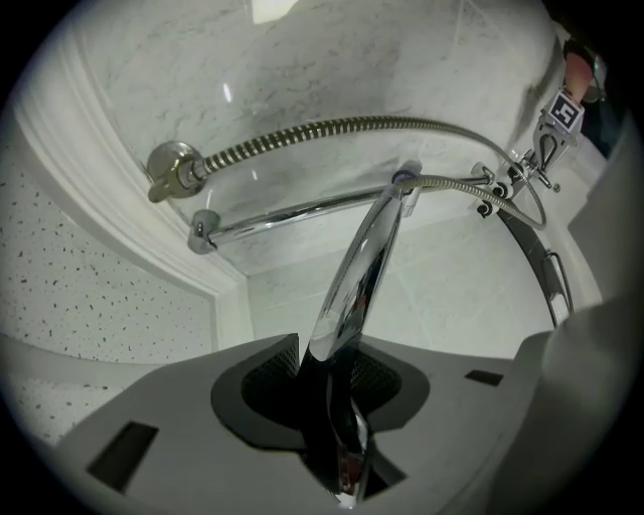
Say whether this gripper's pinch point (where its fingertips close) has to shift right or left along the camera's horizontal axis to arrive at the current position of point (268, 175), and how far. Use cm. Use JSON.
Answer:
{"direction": "left", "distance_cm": 7.6}

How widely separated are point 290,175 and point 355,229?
0.22 meters

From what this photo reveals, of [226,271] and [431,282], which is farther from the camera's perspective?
[431,282]

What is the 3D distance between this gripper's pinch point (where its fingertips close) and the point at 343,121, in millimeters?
182

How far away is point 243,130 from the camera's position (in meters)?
0.12

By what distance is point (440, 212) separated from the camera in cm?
42.1

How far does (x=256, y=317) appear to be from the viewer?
34.0 cm

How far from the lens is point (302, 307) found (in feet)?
1.16

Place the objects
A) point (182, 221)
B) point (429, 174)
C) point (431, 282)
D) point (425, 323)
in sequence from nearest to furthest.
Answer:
point (182, 221) < point (429, 174) < point (425, 323) < point (431, 282)

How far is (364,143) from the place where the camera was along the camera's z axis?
0.18 meters

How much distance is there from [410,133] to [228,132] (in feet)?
0.80

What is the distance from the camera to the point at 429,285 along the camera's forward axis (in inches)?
14.57

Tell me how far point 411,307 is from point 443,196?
0.32 metres

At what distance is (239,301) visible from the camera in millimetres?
343

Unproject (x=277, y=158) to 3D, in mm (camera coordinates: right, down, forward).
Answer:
(-52, -121, 168)

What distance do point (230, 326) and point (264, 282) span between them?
5.36 inches

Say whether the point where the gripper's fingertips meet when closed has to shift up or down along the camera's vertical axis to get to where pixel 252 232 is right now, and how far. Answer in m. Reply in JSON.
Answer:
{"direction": "up", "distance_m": 0.083}

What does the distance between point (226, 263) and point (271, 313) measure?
0.511ft

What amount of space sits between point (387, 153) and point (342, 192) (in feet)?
0.32

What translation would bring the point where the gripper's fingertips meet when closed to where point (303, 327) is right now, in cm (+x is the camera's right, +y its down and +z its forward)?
(-4.5, 11.2, 22.0)

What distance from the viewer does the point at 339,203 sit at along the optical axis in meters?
0.20

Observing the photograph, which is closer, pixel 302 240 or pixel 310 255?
pixel 302 240

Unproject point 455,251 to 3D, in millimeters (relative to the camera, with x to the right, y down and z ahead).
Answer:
(462, -12, 419)

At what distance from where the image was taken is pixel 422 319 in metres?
0.33

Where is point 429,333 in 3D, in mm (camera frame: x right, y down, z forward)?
(273, 195, 309)

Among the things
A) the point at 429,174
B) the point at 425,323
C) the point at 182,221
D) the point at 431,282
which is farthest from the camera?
the point at 431,282

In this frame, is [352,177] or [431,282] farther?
[431,282]
